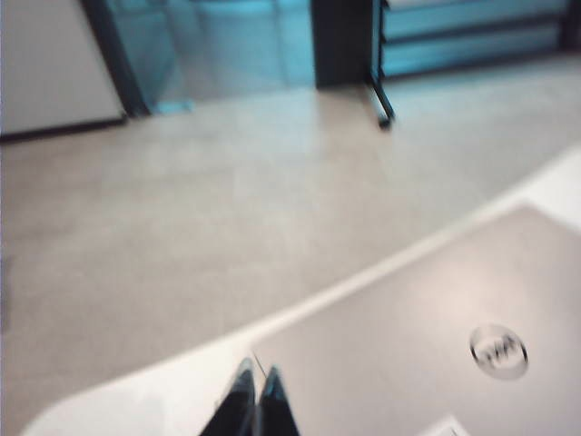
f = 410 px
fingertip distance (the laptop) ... 27.5 centimeters
